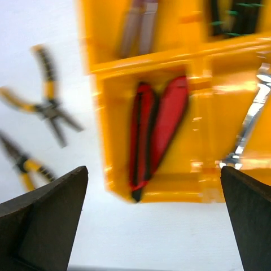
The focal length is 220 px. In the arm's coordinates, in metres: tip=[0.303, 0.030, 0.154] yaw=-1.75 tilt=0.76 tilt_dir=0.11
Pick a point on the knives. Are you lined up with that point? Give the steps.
Knives: at (153, 130)
Where the gripper would land if lowered vertically: (185, 139)
Gap right in the picture: about -0.040 m
Gap up in the picture: about 0.015 m
Picture right, in the arm's axes = (cos(yaw), sin(yaw)) = (cos(-1.75), sin(-1.75)) = (-0.178, -0.984)
Picture up, in the arm's axes = (-sin(yaw), cos(yaw)) = (0.984, -0.178)
Move = gap right * picture right + gap up * picture up = -0.040 * (-0.178, -0.984) + 0.015 * (0.984, -0.178) = (0.022, 0.037) m
New position = tip + move = (0.303, 0.030) + (0.022, 0.037) = (0.325, 0.067) m
Length of the move = sqrt(0.022^2 + 0.037^2) = 0.043 m
Lined up (within 0.02 m)? 0.043 >= 0.02, so no
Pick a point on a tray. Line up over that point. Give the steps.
Tray: at (159, 53)
Where the gripper would land if lowered vertically: (185, 139)
Gap right in the picture: about -0.017 m
Gap up in the picture: about 0.098 m
Picture right, in the arm's axes = (cos(yaw), sin(yaw)) = (cos(-1.75), sin(-1.75)) = (-0.178, -0.984)
Picture up, in the arm's axes = (-sin(yaw), cos(yaw)) = (0.984, -0.178)
Move = gap right * picture right + gap up * picture up = -0.017 * (-0.178, -0.984) + 0.098 * (0.984, -0.178) = (0.099, -0.001) m
New position = tip + move = (0.303, 0.030) + (0.099, -0.001) = (0.402, 0.029) m
Length of the move = sqrt(0.099^2 + (-0.001)^2) = 0.099 m
Lined up already (within 0.02 m)? 0.099 >= 0.02, so no
